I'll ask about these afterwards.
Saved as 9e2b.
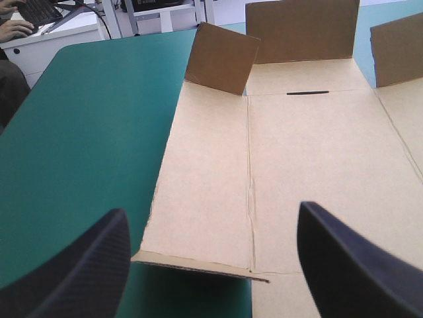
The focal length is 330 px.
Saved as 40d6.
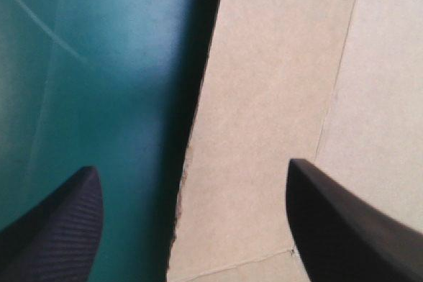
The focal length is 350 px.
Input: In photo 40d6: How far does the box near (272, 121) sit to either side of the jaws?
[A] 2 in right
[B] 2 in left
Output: [A] 2 in right
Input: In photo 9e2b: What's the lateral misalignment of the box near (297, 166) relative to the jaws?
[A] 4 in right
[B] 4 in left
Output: [A] 4 in right
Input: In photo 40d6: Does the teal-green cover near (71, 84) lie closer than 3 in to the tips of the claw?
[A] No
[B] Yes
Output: [A] No
